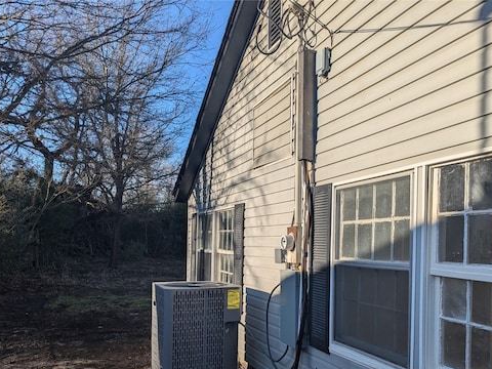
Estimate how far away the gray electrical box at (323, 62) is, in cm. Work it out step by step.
Edges: (324, 47), (323, 77)
Physical size: about 28.2 cm
Size in the image = sqrt((324 - 323)^2 + (77 - 47)^2) = 30 px
Focal length: about 490 px
Depth = focal length * physical size / size in the image = 490 * 28.2 / 30 = 460.6 cm
